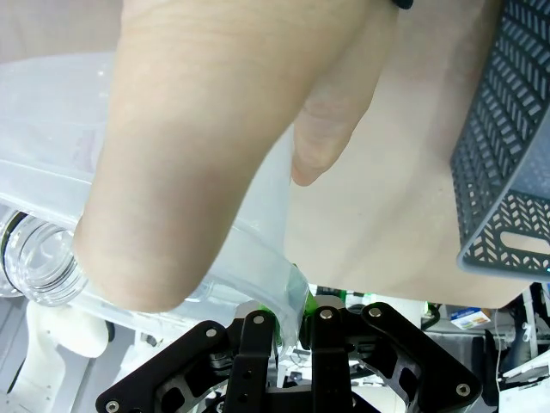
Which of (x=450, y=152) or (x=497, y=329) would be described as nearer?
(x=450, y=152)

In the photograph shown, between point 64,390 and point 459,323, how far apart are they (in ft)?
12.659

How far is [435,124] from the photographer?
278 millimetres

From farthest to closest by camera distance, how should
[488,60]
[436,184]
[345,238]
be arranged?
[345,238], [436,184], [488,60]

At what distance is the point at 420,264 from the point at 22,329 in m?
4.318

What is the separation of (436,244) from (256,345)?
402mm

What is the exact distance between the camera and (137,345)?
115.8 cm

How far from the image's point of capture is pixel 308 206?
0.411 metres

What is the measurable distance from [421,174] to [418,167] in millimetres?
11

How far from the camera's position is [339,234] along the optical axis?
0.444 metres

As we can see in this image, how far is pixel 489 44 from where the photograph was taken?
0.198 meters

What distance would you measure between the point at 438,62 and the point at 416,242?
26.7cm

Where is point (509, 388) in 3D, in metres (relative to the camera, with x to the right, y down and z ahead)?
(1.242, 0.931, 1.119)

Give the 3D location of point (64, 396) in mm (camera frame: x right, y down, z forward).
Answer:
(-2351, 2050, 2480)

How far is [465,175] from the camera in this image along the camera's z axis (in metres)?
0.261

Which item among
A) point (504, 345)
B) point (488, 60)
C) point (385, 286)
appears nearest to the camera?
point (488, 60)

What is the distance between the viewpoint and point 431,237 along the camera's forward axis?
1.329 ft

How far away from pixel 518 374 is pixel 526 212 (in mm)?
1565

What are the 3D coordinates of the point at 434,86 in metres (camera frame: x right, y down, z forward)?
(0.148, -0.117, 0.248)

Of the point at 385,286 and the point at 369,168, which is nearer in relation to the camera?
the point at 369,168

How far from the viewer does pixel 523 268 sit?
0.241 meters

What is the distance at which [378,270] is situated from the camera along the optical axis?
1.627 feet
